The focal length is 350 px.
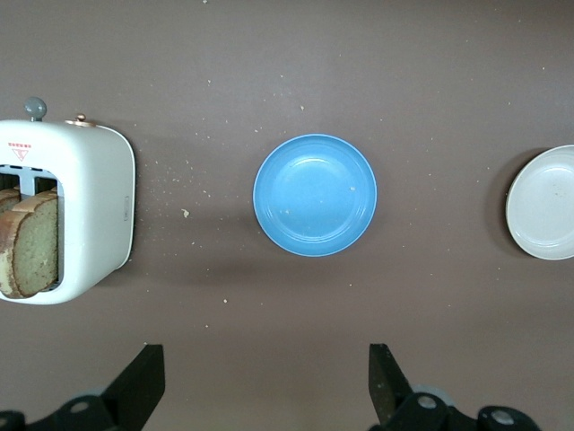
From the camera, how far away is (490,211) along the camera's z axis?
604mm

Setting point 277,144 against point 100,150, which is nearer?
point 100,150

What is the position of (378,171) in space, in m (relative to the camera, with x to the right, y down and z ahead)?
(0.147, -0.080, 0.578)

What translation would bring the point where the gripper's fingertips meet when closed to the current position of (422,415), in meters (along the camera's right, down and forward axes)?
(0.048, -0.007, -0.067)

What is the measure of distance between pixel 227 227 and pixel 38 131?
0.944ft

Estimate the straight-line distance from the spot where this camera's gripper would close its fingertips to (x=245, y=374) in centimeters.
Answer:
53.2

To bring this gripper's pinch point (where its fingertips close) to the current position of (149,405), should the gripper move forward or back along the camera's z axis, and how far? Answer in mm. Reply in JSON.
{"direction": "back", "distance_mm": 30}

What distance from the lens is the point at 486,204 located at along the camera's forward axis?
0.601 m

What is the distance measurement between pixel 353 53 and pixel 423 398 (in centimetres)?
53.8

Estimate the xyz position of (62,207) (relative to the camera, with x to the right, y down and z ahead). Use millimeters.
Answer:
(-267, -13, 404)

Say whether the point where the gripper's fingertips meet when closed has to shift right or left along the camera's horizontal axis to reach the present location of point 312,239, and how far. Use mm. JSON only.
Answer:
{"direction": "right", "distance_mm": 48}

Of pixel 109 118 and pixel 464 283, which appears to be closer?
pixel 109 118

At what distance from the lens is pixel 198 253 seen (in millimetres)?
589

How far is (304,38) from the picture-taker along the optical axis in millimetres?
529

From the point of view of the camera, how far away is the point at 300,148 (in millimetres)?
551

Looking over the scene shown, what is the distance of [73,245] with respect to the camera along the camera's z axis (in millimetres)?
413

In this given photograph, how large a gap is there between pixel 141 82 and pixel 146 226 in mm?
227

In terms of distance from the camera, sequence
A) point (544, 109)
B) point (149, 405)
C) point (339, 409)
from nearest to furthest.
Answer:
point (149, 405), point (544, 109), point (339, 409)

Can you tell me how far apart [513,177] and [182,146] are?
55.9 cm

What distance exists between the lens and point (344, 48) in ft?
1.756

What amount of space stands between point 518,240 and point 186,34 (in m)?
0.640

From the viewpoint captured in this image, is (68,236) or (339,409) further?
(339,409)

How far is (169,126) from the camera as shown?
1.783 feet

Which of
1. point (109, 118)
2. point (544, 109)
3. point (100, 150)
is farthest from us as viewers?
point (544, 109)

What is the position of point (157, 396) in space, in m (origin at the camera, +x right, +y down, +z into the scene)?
(-0.054, 0.073, 0.141)

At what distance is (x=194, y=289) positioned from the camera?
601 mm

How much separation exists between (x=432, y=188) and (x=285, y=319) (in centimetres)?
34.3
